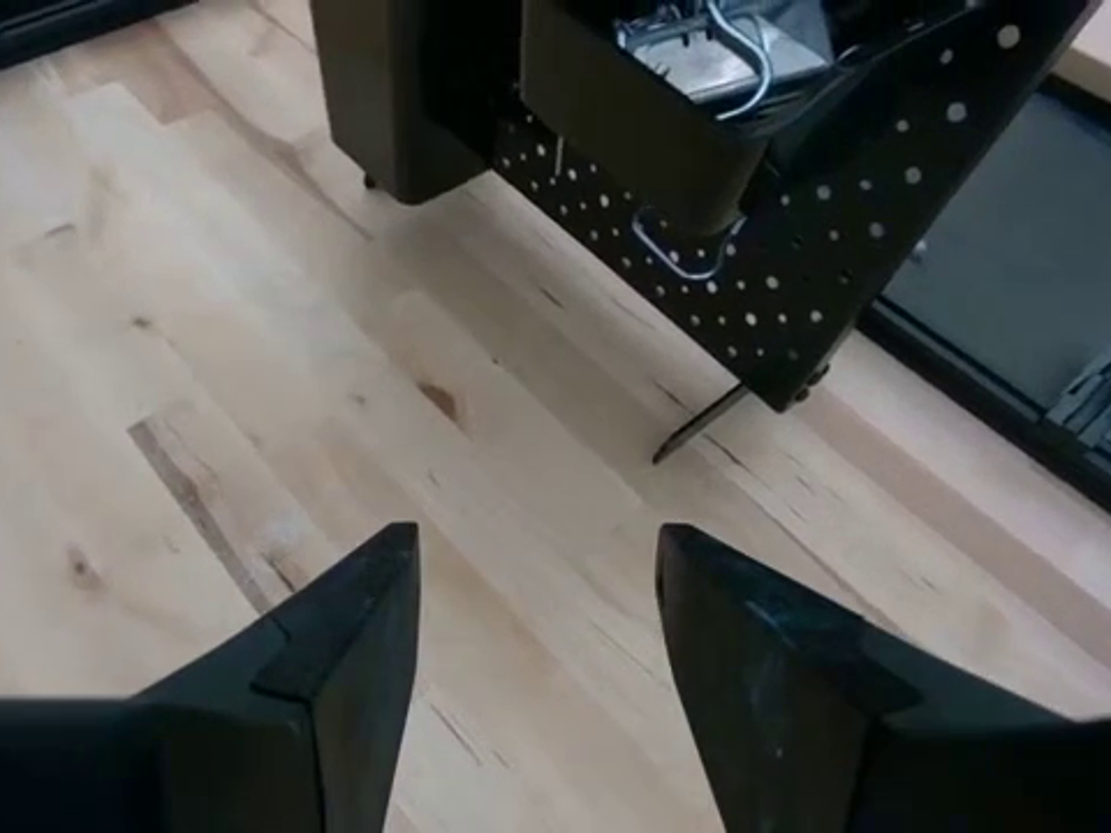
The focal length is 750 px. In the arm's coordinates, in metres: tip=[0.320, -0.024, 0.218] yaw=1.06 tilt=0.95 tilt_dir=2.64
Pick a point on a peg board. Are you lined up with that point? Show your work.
Peg board: pixel (820, 246)
Going straight down, the gripper lands at: (505, 780)
Error right in the picture ~ 0.132 m
Error up in the picture ~ 0.185 m
Picture right, in the arm's axes = (cos(yaw), sin(yaw)) = (cos(1.06), sin(1.06)) = (0.489, 0.872)
Picture up, in the arm's axes = (-sin(yaw), cos(yaw)) = (-0.872, 0.489)
Move = error right * picture right + error up * picture up = 0.132 * (0.489, 0.872) + 0.185 * (-0.872, 0.489) = (-0.097, 0.206) m
New position = tip + move = (0.320, -0.024) + (-0.097, 0.206) = (0.223, 0.182) m
Length of the move = sqrt((-0.097)**2 + 0.206**2) = 0.228 m
Lined up (within 0.02 m)? 0.228 >= 0.02, so no
